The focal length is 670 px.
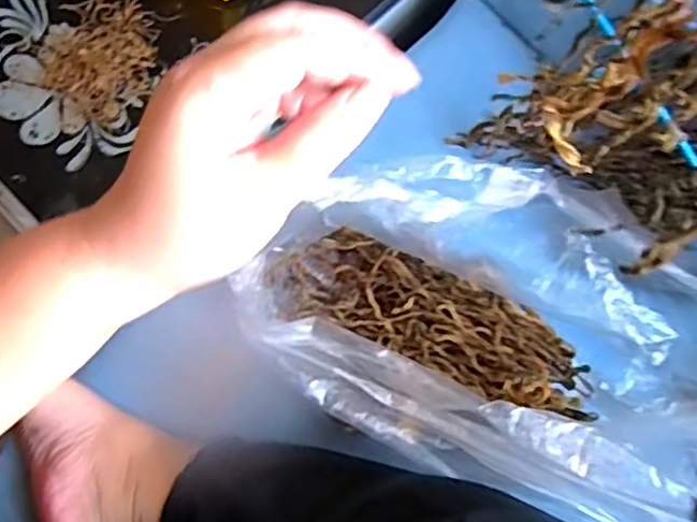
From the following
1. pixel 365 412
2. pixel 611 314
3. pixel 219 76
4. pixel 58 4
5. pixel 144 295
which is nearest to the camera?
pixel 219 76

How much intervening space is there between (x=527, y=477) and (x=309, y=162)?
0.320 metres

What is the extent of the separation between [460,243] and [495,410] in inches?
5.51

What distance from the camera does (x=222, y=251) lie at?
0.751 feet

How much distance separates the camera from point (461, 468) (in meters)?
0.475

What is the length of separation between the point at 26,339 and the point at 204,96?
0.111m

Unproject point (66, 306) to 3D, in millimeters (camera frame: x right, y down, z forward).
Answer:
(-101, 17, 229)

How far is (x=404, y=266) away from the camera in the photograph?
1.810ft

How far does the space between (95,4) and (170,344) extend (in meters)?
0.331

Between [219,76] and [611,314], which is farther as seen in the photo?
[611,314]

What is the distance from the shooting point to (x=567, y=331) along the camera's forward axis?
569mm

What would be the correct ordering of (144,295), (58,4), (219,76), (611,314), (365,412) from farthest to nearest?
(58,4) > (611,314) > (365,412) > (144,295) > (219,76)

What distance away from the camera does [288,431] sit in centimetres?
53.9

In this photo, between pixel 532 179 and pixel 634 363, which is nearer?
pixel 532 179

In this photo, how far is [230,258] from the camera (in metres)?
0.231

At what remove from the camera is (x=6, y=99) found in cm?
54.8

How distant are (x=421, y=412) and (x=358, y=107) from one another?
0.984 ft

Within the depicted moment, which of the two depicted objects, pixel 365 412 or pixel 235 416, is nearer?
pixel 365 412

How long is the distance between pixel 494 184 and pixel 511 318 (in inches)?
4.80

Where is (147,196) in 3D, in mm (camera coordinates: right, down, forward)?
(-67, -21, 214)

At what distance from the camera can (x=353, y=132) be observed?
0.223 metres

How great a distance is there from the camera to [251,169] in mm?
215

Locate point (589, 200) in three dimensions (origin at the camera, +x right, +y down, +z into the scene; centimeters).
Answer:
(14.3, -4.0, 45.2)
